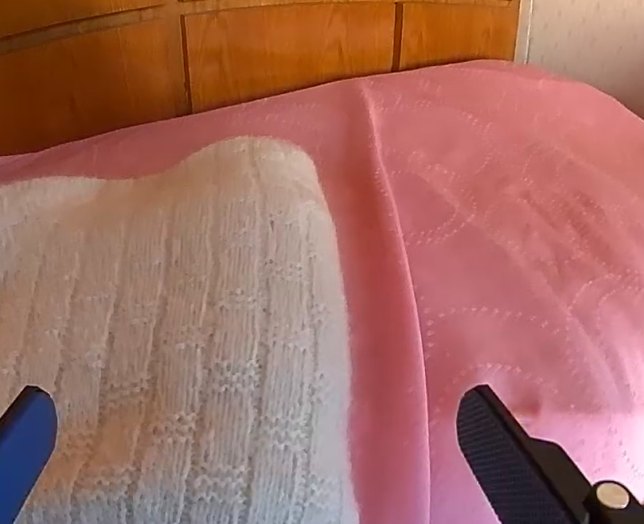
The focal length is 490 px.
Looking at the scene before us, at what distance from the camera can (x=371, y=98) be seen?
600 mm

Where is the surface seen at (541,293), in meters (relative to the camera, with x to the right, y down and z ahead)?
(0.151, 0.021, 0.311)

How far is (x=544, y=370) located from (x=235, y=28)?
2.045 ft

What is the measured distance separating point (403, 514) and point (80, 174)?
387 millimetres

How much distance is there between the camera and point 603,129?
621 mm

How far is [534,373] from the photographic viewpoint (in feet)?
0.845

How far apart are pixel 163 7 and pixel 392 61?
0.450 meters

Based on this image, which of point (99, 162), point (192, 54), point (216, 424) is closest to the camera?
point (216, 424)

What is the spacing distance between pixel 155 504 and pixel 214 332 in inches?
2.65

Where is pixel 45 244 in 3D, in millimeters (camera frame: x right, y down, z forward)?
(-132, -8, 208)

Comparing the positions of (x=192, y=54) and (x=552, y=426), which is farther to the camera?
(x=192, y=54)

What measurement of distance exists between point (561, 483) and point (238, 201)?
0.195 meters

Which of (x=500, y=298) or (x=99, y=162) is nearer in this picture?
(x=500, y=298)

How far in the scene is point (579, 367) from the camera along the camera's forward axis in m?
0.262

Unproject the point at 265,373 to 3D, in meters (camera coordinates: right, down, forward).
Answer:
(-0.019, 0.038, 0.163)

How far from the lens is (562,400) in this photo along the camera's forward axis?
0.242 meters

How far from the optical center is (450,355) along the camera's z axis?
10.33 inches

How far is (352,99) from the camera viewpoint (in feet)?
1.924

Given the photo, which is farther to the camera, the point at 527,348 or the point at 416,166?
the point at 416,166

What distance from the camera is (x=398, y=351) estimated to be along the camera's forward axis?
0.260 m

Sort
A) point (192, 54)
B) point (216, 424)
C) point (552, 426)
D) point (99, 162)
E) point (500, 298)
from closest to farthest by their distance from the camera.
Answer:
point (216, 424) < point (552, 426) < point (500, 298) < point (99, 162) < point (192, 54)

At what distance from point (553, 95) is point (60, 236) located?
0.755m

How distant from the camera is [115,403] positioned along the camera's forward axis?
147 mm
